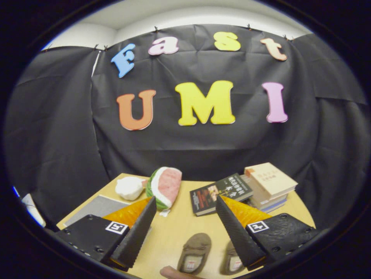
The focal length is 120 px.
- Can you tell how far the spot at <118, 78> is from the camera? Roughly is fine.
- 81 cm
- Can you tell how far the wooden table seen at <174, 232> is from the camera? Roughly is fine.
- 34 cm
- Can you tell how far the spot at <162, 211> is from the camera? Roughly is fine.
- 46 cm
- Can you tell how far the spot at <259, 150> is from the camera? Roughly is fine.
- 71 cm
